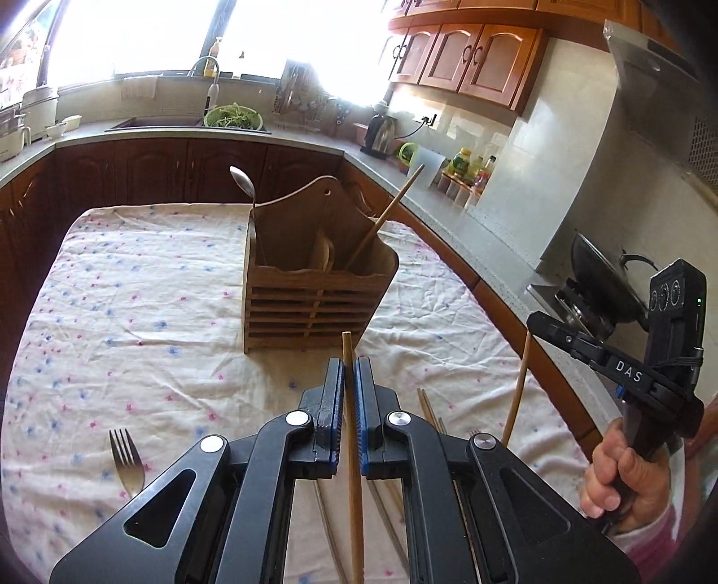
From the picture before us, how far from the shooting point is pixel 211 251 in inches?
15.86

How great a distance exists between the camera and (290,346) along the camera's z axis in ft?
1.015

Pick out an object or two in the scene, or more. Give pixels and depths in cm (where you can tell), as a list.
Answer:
- fork [128, 462]
- kettle [379, 132]: 122.8 cm
- grey counter [448, 210]
- wooden utensil caddy [314, 278]: 25.1 cm
- wooden chopstick [352, 449]
- wok [597, 278]

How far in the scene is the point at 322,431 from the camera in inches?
2.74

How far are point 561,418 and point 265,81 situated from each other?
1.936m

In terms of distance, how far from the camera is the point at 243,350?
292mm

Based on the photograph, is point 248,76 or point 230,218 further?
point 248,76

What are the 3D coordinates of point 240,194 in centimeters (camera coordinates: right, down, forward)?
(-48.1, -46.0, 115.6)

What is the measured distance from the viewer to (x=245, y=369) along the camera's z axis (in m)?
0.275

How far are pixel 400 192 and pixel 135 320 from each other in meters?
0.348

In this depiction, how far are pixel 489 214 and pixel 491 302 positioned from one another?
0.492m

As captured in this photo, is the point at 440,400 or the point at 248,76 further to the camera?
the point at 248,76

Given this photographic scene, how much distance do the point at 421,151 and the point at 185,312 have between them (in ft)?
3.361

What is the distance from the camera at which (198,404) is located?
225 mm

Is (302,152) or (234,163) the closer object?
(234,163)

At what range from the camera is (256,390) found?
0.855ft

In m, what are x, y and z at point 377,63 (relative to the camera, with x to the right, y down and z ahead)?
(0.208, -1.511, 1.333)

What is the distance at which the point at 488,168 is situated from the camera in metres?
1.054
